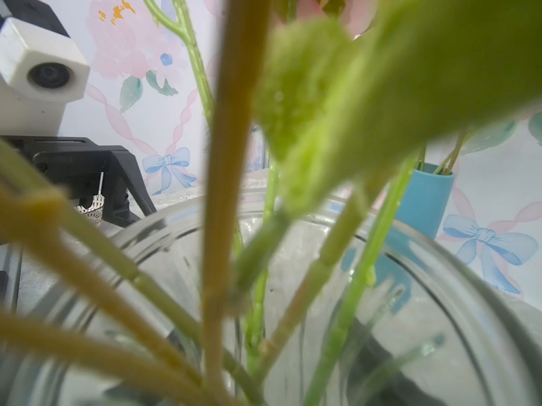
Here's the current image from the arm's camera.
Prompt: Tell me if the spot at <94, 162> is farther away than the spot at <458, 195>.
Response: No.

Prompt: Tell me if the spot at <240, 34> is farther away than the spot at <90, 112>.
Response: No.

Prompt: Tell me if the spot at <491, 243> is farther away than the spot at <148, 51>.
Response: No.

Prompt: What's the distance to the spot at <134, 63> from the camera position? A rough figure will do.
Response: 22 in.

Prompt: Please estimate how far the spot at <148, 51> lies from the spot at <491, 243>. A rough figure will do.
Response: 34 in.

